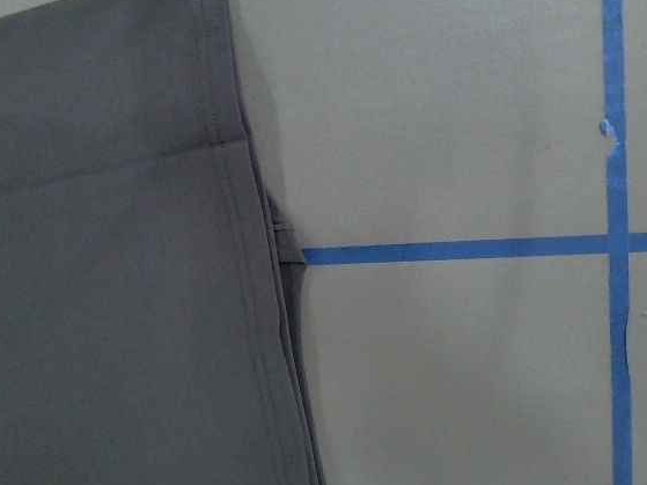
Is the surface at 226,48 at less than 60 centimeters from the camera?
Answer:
Yes.
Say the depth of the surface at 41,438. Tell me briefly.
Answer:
The camera depth at the surface at 41,438 is 33.8 centimeters.
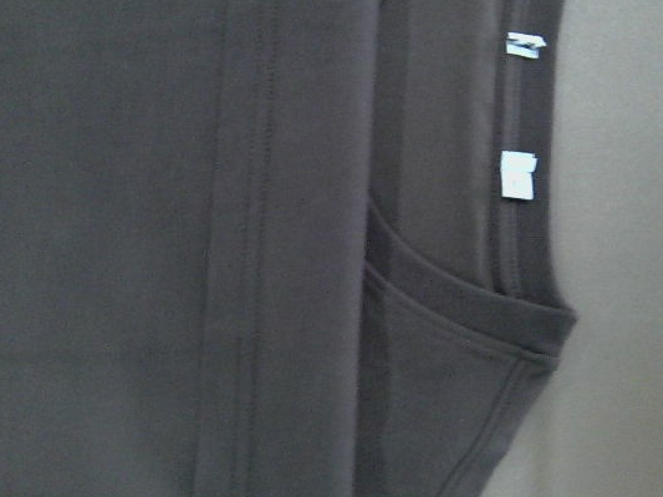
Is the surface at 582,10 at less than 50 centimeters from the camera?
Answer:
Yes.
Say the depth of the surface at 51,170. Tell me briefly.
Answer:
The camera depth at the surface at 51,170 is 24.2 centimeters.
